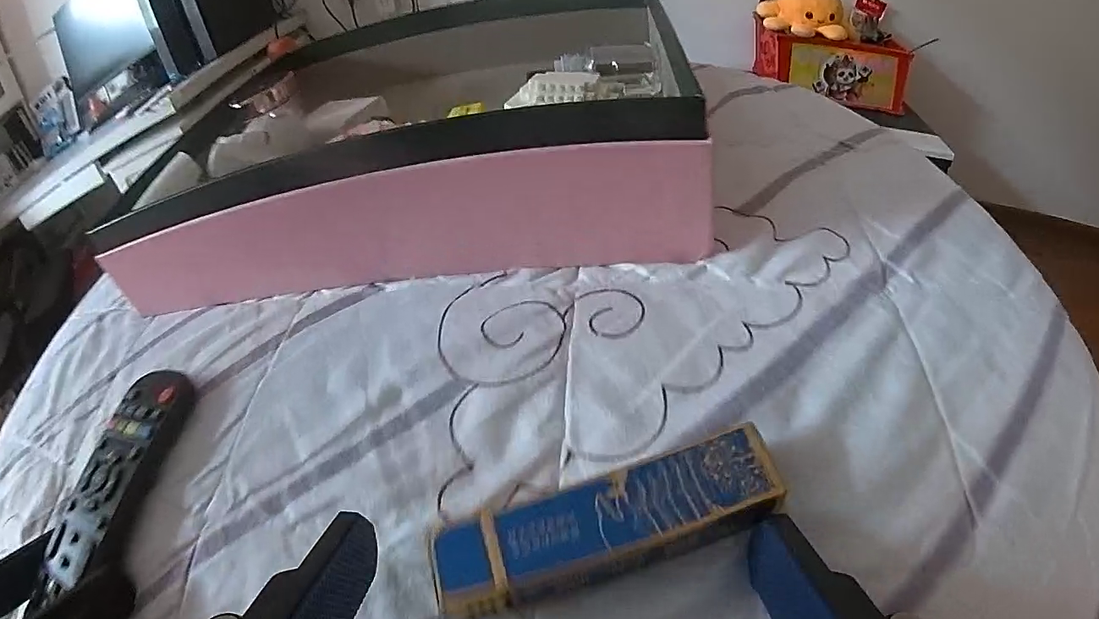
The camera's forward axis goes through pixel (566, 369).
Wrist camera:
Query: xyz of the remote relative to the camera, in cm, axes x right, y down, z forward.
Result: (-14.9, 1.5, 14.6)
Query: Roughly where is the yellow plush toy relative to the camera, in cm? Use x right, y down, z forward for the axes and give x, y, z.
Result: (48.3, -72.3, 73.9)
